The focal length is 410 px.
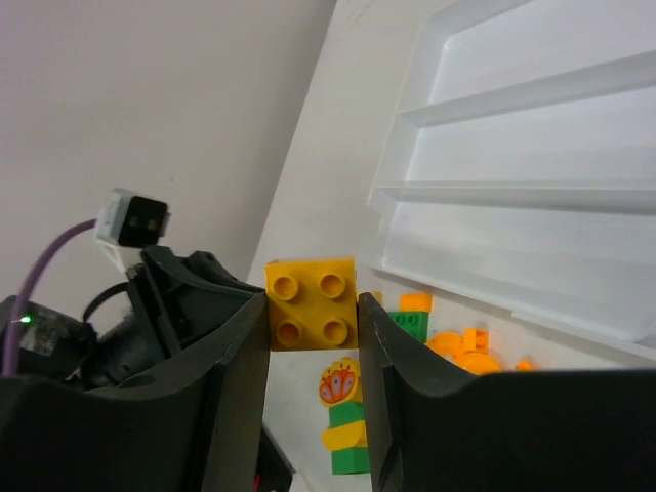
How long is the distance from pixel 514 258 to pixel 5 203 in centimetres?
71.5

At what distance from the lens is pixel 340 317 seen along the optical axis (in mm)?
138

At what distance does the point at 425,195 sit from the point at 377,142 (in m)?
0.136

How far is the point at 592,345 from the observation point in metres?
0.237

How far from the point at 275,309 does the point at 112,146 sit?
25.98 inches

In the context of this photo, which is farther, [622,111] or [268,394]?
[268,394]

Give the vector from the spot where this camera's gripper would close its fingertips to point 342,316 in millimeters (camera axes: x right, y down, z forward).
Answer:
(10, 4, -11)

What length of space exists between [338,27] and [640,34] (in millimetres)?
532

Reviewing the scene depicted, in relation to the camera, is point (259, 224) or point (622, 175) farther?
point (259, 224)

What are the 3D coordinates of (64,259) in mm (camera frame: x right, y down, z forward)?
(-443, 18, 667)

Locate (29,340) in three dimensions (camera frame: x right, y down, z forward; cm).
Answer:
(-20.5, 6.3, 27.3)

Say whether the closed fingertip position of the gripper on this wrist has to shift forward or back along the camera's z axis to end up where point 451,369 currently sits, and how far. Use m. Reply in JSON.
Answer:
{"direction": "back", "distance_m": 0.071}

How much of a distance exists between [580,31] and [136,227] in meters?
0.364

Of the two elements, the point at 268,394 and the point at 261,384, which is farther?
the point at 268,394

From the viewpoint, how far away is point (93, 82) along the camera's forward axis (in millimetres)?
641

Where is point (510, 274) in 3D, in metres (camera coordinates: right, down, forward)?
(0.130, 0.018, 0.291)

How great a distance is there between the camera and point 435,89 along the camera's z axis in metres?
0.421

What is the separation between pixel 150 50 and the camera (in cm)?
66.9

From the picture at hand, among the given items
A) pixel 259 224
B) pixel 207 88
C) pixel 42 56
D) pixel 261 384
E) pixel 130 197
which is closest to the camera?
pixel 261 384

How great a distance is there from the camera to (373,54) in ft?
1.834

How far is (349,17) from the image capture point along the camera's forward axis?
66.3 cm

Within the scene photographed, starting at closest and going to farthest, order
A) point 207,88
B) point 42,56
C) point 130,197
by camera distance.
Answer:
point 130,197 < point 42,56 < point 207,88

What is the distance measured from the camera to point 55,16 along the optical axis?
604 millimetres

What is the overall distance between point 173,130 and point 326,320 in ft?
2.214

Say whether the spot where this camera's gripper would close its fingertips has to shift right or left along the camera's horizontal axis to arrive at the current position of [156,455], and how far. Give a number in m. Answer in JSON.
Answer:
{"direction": "left", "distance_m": 0.019}

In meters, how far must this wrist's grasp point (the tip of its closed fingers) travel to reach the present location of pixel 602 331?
0.183

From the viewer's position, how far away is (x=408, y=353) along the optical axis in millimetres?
88
